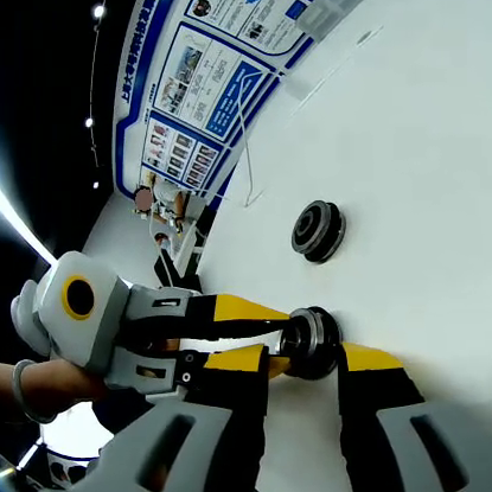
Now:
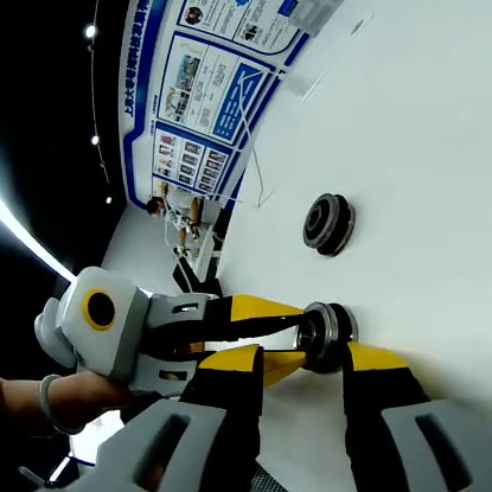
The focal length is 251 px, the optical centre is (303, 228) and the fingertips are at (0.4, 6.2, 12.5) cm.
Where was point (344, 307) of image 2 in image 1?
[331, 314]
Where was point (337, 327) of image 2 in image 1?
[323, 334]
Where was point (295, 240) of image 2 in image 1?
[283, 243]
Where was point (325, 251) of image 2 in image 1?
[312, 258]
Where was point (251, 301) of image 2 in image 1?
[236, 302]
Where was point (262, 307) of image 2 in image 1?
[247, 309]
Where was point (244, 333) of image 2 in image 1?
[226, 334]
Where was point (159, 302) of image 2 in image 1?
[139, 294]
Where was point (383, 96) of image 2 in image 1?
[385, 108]
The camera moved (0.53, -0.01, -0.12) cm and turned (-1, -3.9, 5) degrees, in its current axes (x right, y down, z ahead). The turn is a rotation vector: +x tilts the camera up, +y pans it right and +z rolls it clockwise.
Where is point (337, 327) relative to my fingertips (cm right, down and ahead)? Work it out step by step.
Same point in image 1: (323, 334)
Lens distortion: small
Corrected for the turn = (323, 334) rotated by (1, 3.9, -5) degrees = (349, 327)
Disparity in x = 349 - 337 = 12 px
Pixels from centre = 349 - 303 = 46 px
Depth = (focal length · move right - pixels from centre · move ahead) / disparity = (251 · 0.53 - 46 · (-0.12)) / 12 = (133.03 - (-5.52)) / 12 = 138.55 / 12 = 11.5 cm
Right of the camera ≈ 1.7 cm
Down from the camera ≈ 4.9 cm
From the fingertips = (right, down, depth) - fingertips = (1.7, 4.9, 11.5) - (0.4, 6.2, 12.5) = (1.3, -1.3, -1.0) cm
Would closing now pinch that exact spot? maybe
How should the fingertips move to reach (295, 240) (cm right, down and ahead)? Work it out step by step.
Same point in image 1: (283, 243)
Lens distortion: small
Corrected for the turn = (283, 243) rotated by (1, 3.9, -5) degrees = (301, 240)
Disparity in x = 301 - 295 = 6 px, too small to triangulate
Depth ≈ 25.5 cm
Right of the camera = (x - centre x) · depth / focal length = (295 - 303) · 25.5 / 251 = -0.8 cm
Down from the camera = (y - centre y) · depth / focal length = (240 - 228) · 25.5 / 251 = 1.2 cm
From the fingertips = (right, down, depth) - fingertips = (-0.8, 1.2, 25.5) - (0.4, 6.2, 12.5) = (-1.2, -5.0, 13.0) cm
Would closing now pinch that exact spot? no
